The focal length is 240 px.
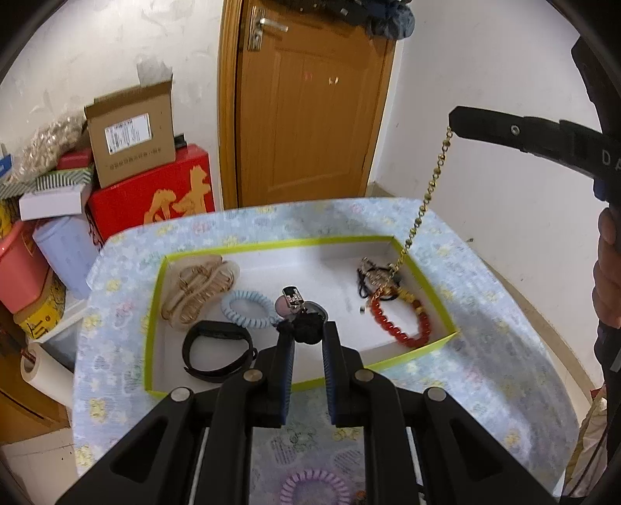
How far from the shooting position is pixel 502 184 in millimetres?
803

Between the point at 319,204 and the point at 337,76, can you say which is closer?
the point at 319,204

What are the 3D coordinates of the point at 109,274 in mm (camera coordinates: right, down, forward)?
(-261, 11, 236)

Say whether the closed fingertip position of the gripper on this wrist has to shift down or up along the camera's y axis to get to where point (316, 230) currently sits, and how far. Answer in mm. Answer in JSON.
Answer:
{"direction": "up", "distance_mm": 87}

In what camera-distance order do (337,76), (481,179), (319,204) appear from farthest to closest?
(481,179) → (337,76) → (319,204)

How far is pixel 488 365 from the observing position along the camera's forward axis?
0.20m

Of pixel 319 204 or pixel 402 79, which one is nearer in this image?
pixel 319 204

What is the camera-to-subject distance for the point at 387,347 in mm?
213

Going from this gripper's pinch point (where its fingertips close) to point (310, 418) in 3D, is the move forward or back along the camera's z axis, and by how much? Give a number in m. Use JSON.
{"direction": "forward", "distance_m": 0.032}

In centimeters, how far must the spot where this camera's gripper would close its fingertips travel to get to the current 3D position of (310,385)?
6.9

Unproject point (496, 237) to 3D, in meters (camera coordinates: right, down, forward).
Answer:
(0.969, -0.152, 0.932)

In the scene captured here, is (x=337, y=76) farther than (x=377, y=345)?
Yes

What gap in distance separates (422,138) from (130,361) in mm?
1441

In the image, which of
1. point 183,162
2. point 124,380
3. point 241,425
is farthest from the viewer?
point 183,162

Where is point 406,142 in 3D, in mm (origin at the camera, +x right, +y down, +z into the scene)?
(576, -715, 1159)

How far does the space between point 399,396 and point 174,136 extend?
88.8 cm

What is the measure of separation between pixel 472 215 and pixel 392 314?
1142 mm

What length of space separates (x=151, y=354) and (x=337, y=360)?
16.2cm

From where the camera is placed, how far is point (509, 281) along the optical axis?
0.93 m

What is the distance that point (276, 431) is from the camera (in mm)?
151

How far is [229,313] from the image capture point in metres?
0.20

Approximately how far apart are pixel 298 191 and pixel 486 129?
1095 millimetres

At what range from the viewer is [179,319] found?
186 millimetres

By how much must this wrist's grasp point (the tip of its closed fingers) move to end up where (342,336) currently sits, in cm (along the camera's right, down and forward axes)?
(3.4, 3.1, 8.9)

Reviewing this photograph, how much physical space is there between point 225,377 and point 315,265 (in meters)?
0.16

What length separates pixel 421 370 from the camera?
0.648ft

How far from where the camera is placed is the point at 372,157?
128.8cm
